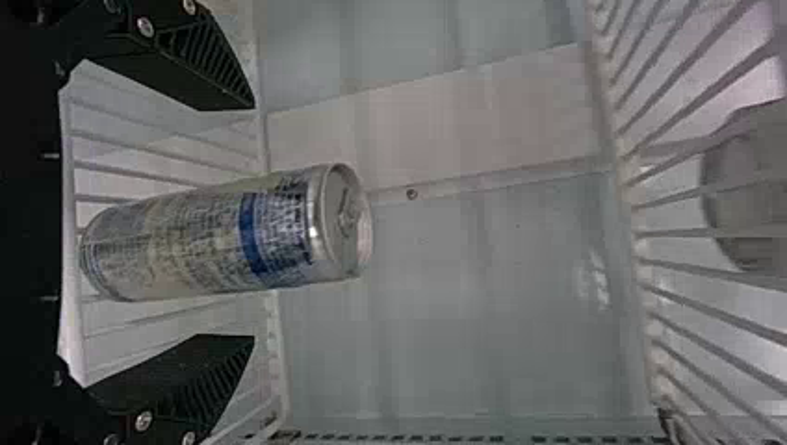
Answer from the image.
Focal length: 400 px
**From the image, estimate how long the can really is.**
13.9 cm

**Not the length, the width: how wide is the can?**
5.0 cm

